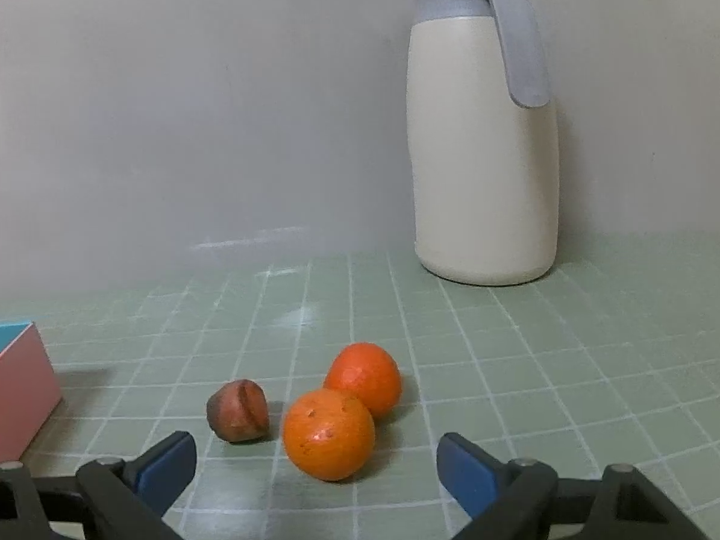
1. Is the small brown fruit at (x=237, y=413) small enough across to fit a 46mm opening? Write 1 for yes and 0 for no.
1
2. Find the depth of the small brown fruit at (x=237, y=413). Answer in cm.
20.2cm.
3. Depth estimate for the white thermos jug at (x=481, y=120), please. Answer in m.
0.274m.
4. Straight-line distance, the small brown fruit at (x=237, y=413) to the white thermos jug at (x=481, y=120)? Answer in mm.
250mm.
